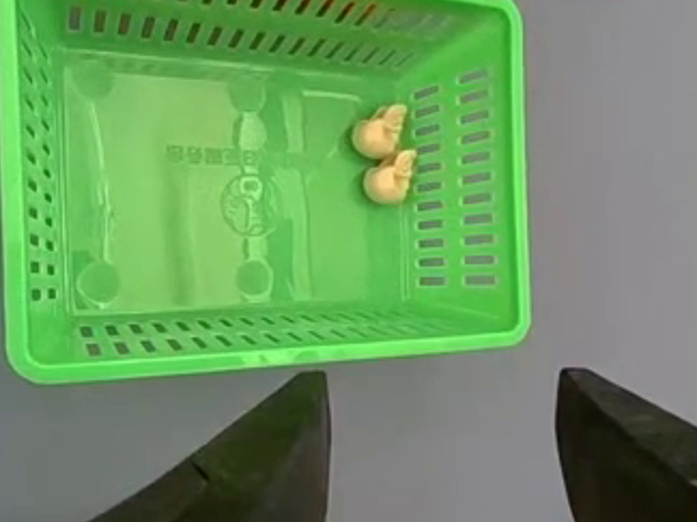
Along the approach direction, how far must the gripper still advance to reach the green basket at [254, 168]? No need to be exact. 0.15 meters more.
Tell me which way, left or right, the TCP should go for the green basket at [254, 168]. My answer: left.
